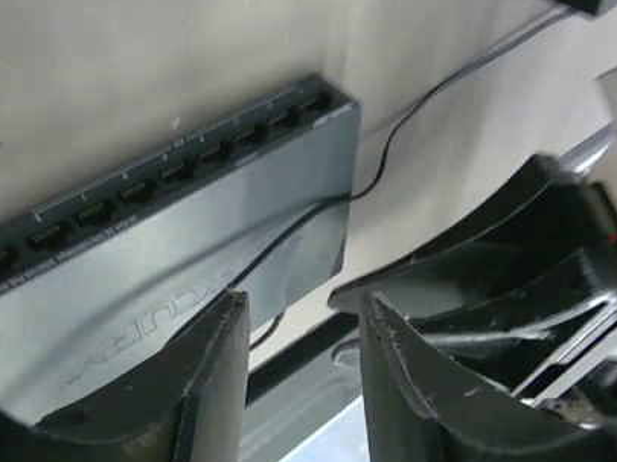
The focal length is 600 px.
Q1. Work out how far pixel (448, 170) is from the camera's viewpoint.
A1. approx. 35.9 centimeters

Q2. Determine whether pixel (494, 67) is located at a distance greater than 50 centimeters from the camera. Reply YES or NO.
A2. NO

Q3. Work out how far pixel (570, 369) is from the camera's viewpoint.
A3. approx. 26.0 centimeters

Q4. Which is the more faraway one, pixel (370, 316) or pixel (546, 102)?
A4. pixel (546, 102)

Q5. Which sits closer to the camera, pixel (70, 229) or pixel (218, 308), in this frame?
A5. pixel (218, 308)

